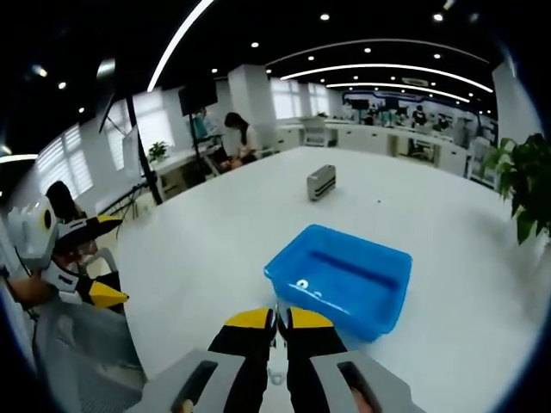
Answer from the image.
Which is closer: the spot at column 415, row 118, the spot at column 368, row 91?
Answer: The spot at column 415, row 118.
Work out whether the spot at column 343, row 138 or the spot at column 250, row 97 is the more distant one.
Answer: The spot at column 250, row 97.
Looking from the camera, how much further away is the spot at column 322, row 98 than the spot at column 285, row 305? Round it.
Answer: Roughly 497cm.
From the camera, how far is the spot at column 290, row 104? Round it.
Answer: Roughly 502cm.
